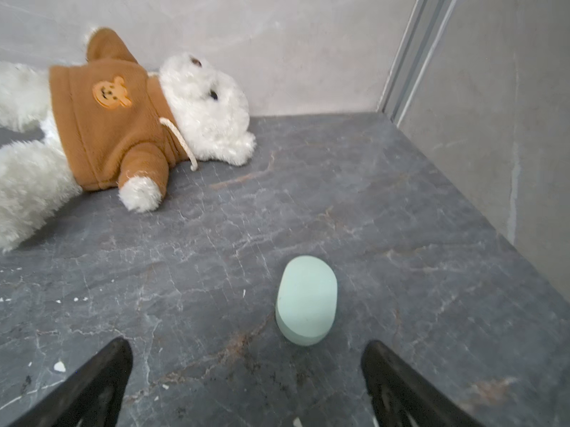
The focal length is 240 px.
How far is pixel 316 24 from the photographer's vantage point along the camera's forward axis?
369mm

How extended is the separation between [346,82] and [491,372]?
0.405m

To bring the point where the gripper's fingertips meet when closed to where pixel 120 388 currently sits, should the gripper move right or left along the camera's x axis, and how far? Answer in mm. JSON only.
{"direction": "left", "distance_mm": 43}

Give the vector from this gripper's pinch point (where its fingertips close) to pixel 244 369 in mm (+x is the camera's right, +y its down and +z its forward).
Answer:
(-12, 49, 66)

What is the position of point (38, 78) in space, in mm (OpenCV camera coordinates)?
(-245, -127, 203)

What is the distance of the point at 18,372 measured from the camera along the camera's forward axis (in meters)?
0.135

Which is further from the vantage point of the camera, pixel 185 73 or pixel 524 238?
pixel 524 238

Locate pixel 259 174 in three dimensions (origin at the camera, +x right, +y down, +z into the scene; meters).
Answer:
(-0.034, -0.045, 0.298)

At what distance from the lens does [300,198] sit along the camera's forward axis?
0.279 metres

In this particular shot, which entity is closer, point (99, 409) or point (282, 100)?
point (99, 409)

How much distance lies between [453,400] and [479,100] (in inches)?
13.24

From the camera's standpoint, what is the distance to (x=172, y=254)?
8.25 inches

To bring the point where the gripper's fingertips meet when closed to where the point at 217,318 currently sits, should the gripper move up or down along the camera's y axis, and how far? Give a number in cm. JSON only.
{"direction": "down", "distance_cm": 2.5}

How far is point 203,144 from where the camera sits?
0.268 m

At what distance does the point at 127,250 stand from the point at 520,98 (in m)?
0.443

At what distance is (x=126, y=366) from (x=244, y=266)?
131 millimetres

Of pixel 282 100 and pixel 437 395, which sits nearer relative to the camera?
pixel 437 395

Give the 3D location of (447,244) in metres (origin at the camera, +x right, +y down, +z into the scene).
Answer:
(0.153, 0.029, 0.257)

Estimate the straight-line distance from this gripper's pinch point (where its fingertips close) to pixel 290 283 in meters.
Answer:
0.088

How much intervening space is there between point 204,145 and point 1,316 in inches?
8.90

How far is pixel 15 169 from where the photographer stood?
16.8 centimetres

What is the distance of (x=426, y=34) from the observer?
396mm

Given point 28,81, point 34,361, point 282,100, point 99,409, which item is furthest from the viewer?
point 282,100

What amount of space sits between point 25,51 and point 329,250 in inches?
19.58

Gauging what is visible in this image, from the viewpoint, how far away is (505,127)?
1.063ft

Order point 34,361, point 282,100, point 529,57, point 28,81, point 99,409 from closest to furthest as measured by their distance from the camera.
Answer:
point 99,409, point 34,361, point 28,81, point 529,57, point 282,100

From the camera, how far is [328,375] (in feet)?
0.545
